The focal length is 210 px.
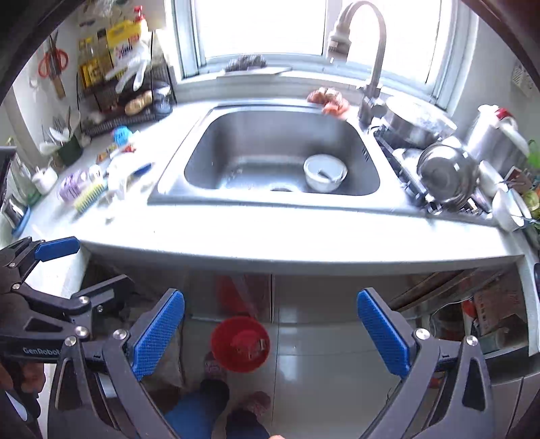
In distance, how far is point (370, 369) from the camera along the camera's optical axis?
721 millimetres

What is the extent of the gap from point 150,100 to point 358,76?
26.78 inches

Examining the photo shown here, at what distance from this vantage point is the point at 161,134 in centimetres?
42.7

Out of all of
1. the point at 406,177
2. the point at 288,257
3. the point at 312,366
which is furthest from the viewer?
the point at 312,366

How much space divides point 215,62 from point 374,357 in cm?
139.2

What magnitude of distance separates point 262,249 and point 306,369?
794 mm

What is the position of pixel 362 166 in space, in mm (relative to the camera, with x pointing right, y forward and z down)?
(213, 433, -148)

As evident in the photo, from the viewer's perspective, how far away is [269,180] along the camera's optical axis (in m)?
0.593

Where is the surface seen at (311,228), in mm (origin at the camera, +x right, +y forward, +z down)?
(51, 263, -3)

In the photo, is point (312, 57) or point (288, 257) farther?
point (312, 57)

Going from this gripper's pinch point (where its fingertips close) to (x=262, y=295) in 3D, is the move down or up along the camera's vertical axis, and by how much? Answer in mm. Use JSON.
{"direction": "down", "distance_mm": 128}

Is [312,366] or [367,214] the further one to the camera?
[312,366]

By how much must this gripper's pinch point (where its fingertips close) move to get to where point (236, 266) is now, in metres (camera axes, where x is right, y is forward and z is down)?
(-0.046, 0.132, 0.011)

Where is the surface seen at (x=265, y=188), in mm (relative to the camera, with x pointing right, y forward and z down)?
(-19, 572, -116)

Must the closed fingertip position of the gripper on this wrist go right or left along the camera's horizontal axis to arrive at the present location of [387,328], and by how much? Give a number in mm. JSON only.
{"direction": "right", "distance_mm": 48}

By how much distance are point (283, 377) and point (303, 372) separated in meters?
0.091

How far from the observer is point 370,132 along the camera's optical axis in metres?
0.439

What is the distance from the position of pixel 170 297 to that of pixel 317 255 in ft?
0.603

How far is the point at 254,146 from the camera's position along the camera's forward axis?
0.593m

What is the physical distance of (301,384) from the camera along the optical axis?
70.6cm

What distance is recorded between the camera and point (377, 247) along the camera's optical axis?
0.247 m

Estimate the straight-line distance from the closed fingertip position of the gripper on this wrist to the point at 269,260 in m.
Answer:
0.112

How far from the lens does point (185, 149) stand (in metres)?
0.374

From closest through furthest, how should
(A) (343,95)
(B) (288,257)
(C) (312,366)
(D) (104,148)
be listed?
1. (B) (288,257)
2. (D) (104,148)
3. (A) (343,95)
4. (C) (312,366)

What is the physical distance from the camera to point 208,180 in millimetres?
477

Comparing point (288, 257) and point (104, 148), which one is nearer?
point (288, 257)

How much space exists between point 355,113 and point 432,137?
0.797 feet
